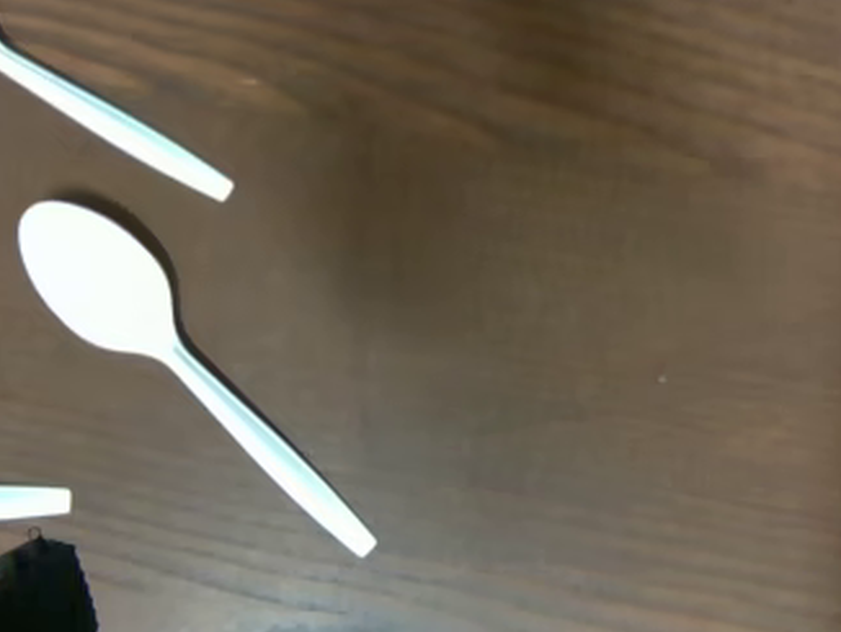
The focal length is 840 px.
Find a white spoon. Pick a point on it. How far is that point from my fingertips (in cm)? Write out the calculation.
Where the fingertips would meet: pixel (460, 589), depth ≈ 9.5 cm
White spoon: pixel (91, 266), depth ≈ 30.1 cm
Ahead = object depth - fingertip depth = 30.1 - 9.5 = 20.6 cm
Right of the fingertips ≈ -13.5 cm
Down from the fingertips ≈ -4.3 cm
Distance = √(ahead² + right² + down²) = √(20.6² + (-13.5)² + (-4.3)²) = 25.0 cm
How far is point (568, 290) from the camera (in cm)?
32.0
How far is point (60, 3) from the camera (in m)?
0.317
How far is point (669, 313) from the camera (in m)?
0.322
